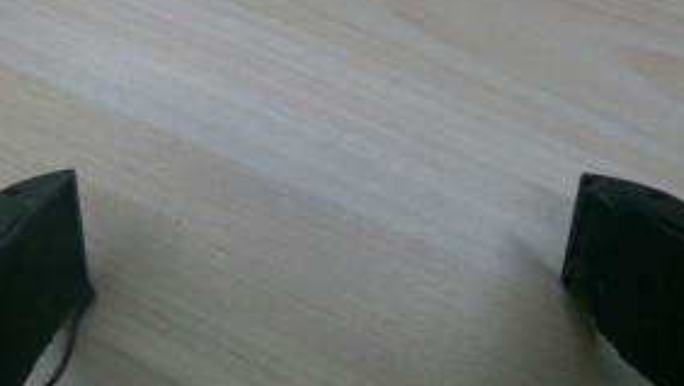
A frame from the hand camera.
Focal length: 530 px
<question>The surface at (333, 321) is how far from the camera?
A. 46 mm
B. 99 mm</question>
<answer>B. 99 mm</answer>
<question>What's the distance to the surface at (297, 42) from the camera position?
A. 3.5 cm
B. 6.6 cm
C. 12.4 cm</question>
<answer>C. 12.4 cm</answer>
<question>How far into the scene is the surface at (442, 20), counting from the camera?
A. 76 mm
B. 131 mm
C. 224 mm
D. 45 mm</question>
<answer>B. 131 mm</answer>
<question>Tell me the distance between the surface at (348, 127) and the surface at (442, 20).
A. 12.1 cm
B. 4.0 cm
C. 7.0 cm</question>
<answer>B. 4.0 cm</answer>
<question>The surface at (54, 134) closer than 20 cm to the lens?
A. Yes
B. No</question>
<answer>A. Yes</answer>
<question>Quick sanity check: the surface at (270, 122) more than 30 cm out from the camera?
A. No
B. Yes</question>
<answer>A. No</answer>
